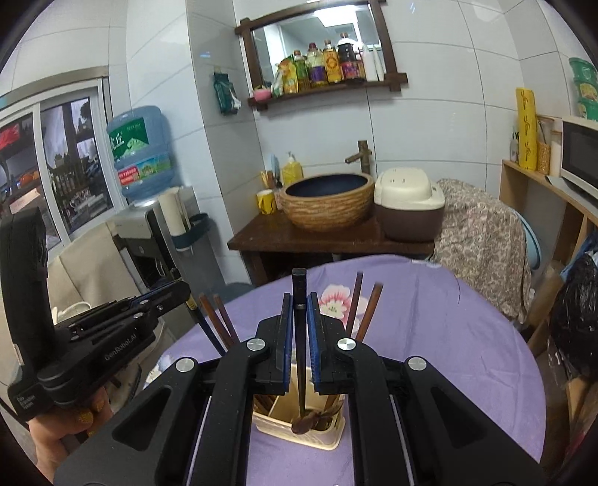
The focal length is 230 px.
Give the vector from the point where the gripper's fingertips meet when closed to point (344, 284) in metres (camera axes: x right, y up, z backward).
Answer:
(0.111, -0.069, -0.422)

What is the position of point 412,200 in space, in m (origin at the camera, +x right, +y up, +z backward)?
(0.318, 0.114, -0.583)

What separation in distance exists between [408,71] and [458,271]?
2.854 ft

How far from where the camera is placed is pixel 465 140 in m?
0.793

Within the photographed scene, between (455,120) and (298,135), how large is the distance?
0.782 meters

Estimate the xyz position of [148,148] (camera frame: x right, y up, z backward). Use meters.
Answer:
(-0.590, 0.361, -0.705)

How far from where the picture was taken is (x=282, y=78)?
86.0cm

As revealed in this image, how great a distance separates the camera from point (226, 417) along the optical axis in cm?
4.3

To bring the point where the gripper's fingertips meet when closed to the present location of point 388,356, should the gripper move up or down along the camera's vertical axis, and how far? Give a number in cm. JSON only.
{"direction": "down", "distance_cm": 16.9}

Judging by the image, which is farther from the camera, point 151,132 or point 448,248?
point 151,132

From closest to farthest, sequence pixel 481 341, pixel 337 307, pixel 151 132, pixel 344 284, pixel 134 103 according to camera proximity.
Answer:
1. pixel 481 341
2. pixel 337 307
3. pixel 344 284
4. pixel 151 132
5. pixel 134 103

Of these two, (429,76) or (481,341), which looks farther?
(429,76)

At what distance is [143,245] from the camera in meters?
0.803

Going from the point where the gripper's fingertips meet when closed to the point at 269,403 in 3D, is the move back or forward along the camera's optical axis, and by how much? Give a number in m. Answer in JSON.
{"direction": "forward", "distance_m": 0.127}

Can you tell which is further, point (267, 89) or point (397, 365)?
point (267, 89)

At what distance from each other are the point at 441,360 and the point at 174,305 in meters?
0.411

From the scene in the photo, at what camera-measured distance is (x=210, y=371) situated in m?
0.067

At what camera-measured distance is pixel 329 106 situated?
0.948 m

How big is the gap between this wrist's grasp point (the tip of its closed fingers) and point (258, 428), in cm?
30.4

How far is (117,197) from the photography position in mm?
866

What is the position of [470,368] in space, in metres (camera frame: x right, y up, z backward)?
(0.297, -0.221, -0.270)

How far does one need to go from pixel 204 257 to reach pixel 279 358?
1049 mm

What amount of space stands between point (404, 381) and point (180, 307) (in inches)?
41.51

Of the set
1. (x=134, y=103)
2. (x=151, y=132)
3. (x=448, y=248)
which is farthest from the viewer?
(x=134, y=103)

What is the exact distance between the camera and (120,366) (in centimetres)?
7.7

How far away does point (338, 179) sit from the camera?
1005mm

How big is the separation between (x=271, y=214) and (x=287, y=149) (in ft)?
1.149
